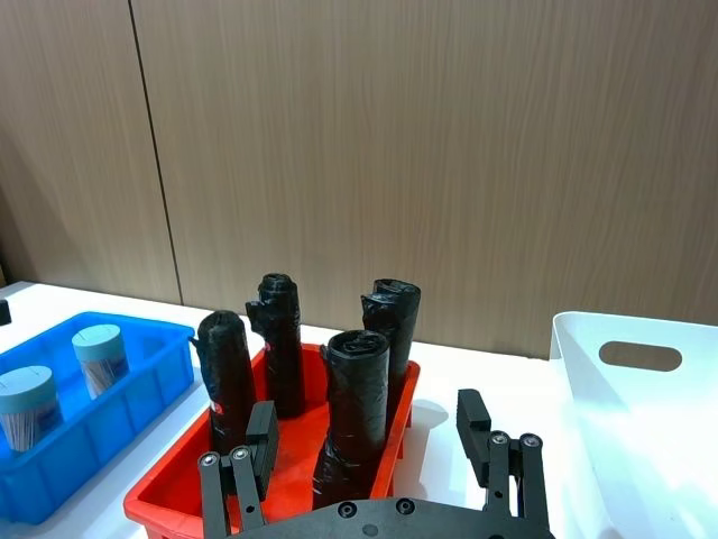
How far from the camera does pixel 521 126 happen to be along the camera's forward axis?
0.511m

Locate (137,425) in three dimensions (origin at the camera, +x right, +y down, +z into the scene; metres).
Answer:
(-0.234, 0.165, 0.467)

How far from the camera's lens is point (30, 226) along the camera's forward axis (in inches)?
32.09

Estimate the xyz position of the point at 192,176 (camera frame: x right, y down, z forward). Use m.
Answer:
(-0.252, -0.143, 0.674)

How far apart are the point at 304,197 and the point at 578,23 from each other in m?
0.383

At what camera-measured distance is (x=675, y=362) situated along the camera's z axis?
54.9cm

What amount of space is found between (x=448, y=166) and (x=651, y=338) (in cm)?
29.5

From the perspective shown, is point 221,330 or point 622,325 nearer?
point 221,330

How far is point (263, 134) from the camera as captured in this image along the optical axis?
615 millimetres

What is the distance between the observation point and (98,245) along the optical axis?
0.782m

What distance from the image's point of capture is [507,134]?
0.519 meters

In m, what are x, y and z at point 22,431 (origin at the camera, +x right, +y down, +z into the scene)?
(-0.317, 0.154, 0.416)

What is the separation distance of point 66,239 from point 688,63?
0.950m

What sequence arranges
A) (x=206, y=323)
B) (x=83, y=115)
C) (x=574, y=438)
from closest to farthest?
(x=574, y=438)
(x=206, y=323)
(x=83, y=115)

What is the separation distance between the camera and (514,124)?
51.3 cm

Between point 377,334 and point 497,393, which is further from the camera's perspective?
point 497,393

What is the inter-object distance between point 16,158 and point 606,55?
2.994 ft

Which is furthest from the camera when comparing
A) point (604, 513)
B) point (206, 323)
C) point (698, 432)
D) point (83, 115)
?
point (83, 115)

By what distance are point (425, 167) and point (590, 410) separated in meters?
0.344

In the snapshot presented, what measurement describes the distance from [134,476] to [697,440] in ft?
1.860

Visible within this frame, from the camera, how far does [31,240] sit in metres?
0.829

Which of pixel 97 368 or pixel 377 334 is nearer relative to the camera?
pixel 377 334

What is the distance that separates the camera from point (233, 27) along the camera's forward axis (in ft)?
1.885
